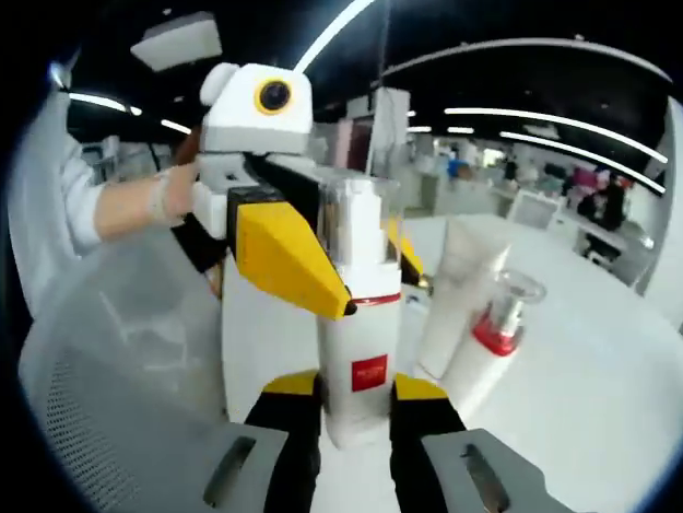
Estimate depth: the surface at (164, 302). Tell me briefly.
Depth: 23.3 centimetres.

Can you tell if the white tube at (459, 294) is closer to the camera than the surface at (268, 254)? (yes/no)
No.

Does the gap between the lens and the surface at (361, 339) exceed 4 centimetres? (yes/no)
Yes.

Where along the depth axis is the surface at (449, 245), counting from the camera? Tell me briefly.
That's 17.3 centimetres.

